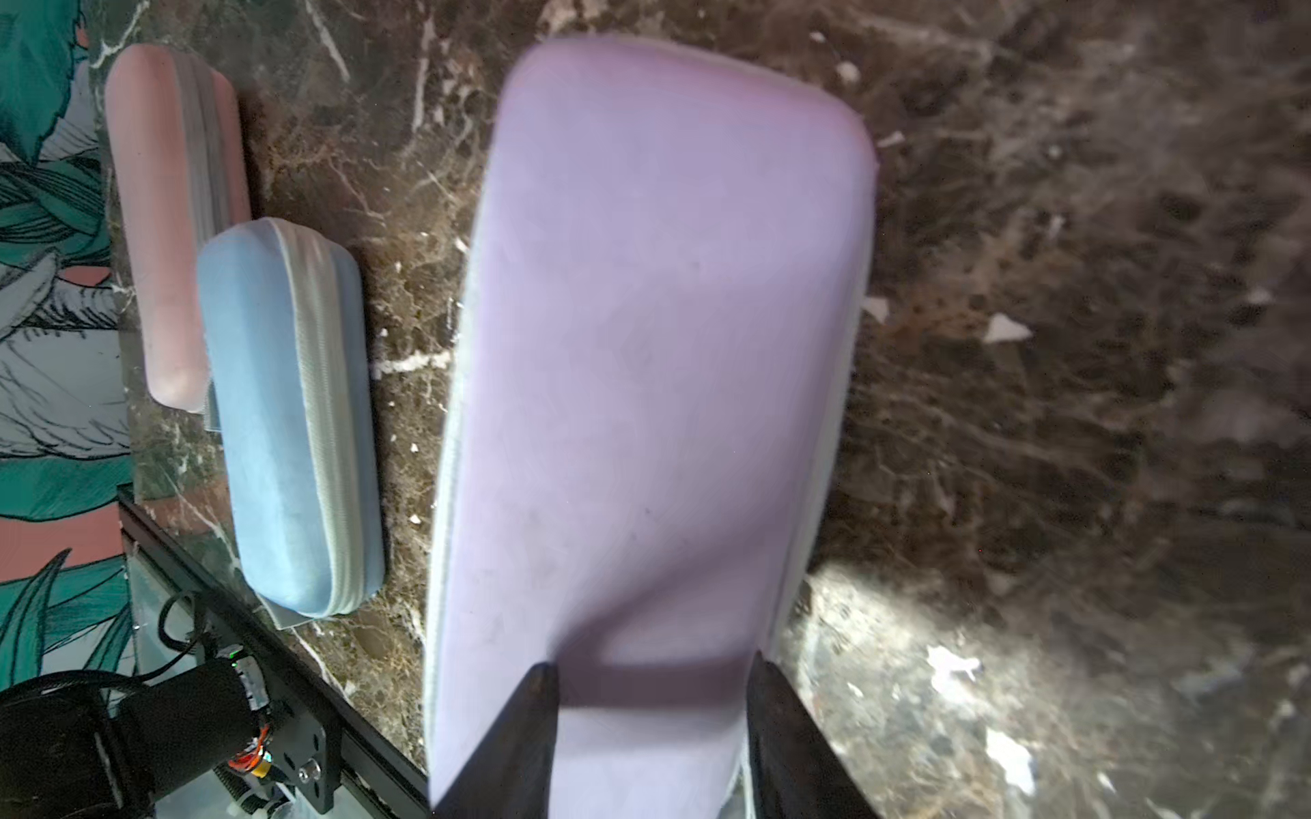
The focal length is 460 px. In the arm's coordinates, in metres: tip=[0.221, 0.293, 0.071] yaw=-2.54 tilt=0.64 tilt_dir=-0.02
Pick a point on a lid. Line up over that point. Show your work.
Lid: pixel (659, 319)
Going straight down, the gripper lands at: (652, 683)
Gap right in the picture ≈ 0.002 m
Gap up in the picture ≈ 0.069 m
Picture right, in the arm's axes = (cos(yaw), sin(yaw)) = (cos(-2.54), sin(-2.54)) = (-0.824, -0.566)
Picture up, in the arm's axes = (-sin(yaw), cos(yaw)) = (0.566, -0.824)
Move = gap right * picture right + gap up * picture up = 0.002 * (-0.824, -0.566) + 0.069 * (0.566, -0.824) = (0.037, -0.058) m
Goal = tip + move = (0.221, 0.293) + (0.037, -0.058) = (0.258, 0.235) m
Length of the move = sqrt(0.037^2 + (-0.058)^2) = 0.069 m
Lined up already (within 0.02 m)? 0.069 >= 0.02, so no
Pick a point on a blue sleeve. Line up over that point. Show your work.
Blue sleeve: pixel (283, 425)
Going straight down, the gripper lands at: (652, 683)
Gap right in the picture ≈ -0.194 m
Gap up in the picture ≈ 0.036 m
Picture right, in the arm's axes = (cos(yaw), sin(yaw)) = (cos(-2.54), sin(-2.54)) = (-0.824, -0.566)
Picture up, in the arm's axes = (-sin(yaw), cos(yaw)) = (0.566, -0.824)
Move = gap right * picture right + gap up * picture up = -0.194 * (-0.824, -0.566) + 0.036 * (0.566, -0.824) = (0.180, 0.080) m
Goal = tip + move = (0.221, 0.293) + (0.180, 0.080) = (0.401, 0.373) m
Length of the move = sqrt(0.180^2 + 0.080^2) = 0.197 m
Lined up already (within 0.02 m)? 0.197 >= 0.02, so no
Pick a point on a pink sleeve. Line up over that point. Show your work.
Pink sleeve: pixel (177, 213)
Going straight down, the gripper lands at: (652, 683)
Gap right in the picture ≈ -0.286 m
Gap up in the picture ≈ 0.131 m
Picture right, in the arm's axes = (cos(yaw), sin(yaw)) = (cos(-2.54), sin(-2.54)) = (-0.824, -0.566)
Picture up, in the arm's axes = (-sin(yaw), cos(yaw)) = (0.566, -0.824)
Move = gap right * picture right + gap up * picture up = -0.286 * (-0.824, -0.566) + 0.131 * (0.566, -0.824) = (0.310, 0.054) m
Goal = tip + move = (0.221, 0.293) + (0.310, 0.054) = (0.531, 0.347) m
Length of the move = sqrt(0.310^2 + 0.054^2) = 0.315 m
Lined up already (within 0.02 m)? 0.315 >= 0.02, so no
